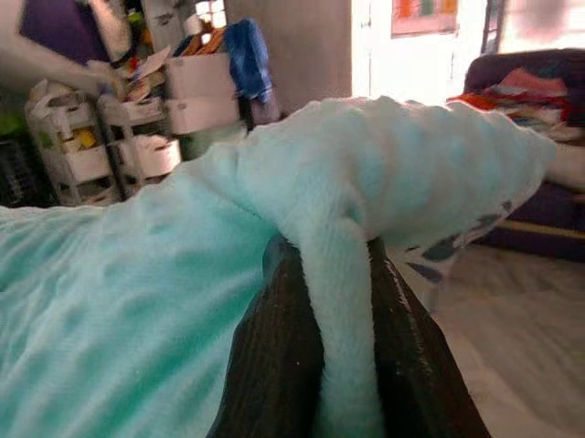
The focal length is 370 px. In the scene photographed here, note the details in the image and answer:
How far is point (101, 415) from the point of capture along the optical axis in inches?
3.57

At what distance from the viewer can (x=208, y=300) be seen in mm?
101

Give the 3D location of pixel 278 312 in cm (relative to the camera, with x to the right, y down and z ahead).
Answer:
(-0.2, 1.6, 6.1)

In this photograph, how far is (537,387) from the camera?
90.7 cm

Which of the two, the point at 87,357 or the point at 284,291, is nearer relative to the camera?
the point at 284,291

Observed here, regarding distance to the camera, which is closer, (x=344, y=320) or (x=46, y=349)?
(x=344, y=320)

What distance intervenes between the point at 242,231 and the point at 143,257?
0.103 ft

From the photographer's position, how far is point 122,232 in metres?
0.124

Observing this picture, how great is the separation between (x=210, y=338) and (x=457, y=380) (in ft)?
0.196

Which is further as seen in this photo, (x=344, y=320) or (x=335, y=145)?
(x=335, y=145)

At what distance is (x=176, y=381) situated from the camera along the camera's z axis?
0.296ft

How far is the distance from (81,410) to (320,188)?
8.2 centimetres

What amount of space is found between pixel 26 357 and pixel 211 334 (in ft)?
0.189

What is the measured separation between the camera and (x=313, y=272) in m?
0.067

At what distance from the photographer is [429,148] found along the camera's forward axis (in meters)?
0.114

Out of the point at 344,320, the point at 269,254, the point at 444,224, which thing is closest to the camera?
the point at 344,320

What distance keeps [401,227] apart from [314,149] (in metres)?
0.044

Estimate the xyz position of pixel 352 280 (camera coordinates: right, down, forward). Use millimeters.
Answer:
(10, 11, 65)

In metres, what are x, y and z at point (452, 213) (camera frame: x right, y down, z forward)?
(0.055, -0.001, 0.128)

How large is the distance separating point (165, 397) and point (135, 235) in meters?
0.052

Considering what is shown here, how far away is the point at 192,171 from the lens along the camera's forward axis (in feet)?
0.437

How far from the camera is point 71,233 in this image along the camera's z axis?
14.8 cm

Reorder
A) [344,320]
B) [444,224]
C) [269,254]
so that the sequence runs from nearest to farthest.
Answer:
[344,320], [269,254], [444,224]
